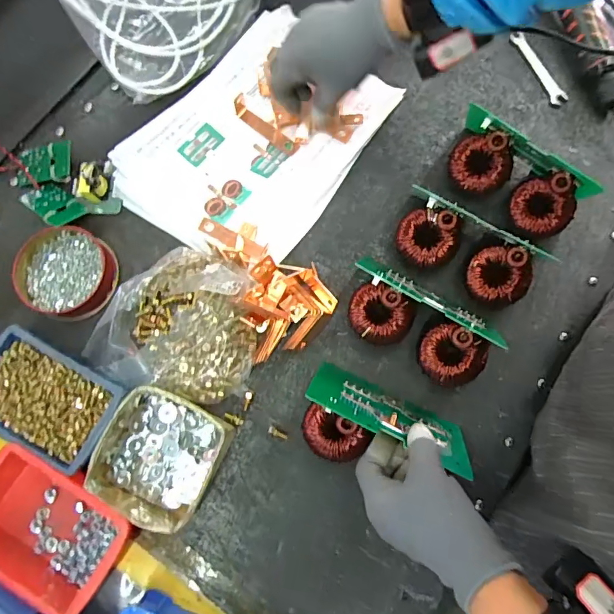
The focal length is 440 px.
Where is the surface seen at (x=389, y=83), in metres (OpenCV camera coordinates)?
(0.106, -0.287, 0.563)

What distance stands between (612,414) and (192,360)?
37.7cm

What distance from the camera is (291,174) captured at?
1.744ft

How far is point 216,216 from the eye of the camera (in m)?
0.525

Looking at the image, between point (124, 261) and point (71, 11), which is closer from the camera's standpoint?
point (124, 261)

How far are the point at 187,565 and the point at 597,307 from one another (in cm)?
52.0

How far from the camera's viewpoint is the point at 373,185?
0.534 m

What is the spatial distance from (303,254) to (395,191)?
138 millimetres

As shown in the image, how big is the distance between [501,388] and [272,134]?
40.3 centimetres

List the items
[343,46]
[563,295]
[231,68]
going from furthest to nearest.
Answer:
1. [231,68]
2. [563,295]
3. [343,46]

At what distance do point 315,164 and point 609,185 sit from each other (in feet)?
1.185

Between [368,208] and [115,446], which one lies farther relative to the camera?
[368,208]

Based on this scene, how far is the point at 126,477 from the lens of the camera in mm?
462

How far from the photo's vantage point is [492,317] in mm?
492

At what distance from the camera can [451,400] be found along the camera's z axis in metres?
0.475

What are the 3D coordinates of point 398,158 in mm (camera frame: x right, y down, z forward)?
(114, -185, 545)

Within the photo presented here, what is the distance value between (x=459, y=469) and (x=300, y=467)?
16.2 cm

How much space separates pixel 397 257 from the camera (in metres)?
0.515

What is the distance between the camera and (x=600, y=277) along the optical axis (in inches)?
19.68

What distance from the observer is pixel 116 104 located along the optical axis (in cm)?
56.3

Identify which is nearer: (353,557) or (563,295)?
(353,557)

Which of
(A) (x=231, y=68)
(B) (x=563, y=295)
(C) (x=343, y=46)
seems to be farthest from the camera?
(A) (x=231, y=68)

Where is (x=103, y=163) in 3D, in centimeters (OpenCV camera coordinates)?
(-24.1, -17.0, 52.6)
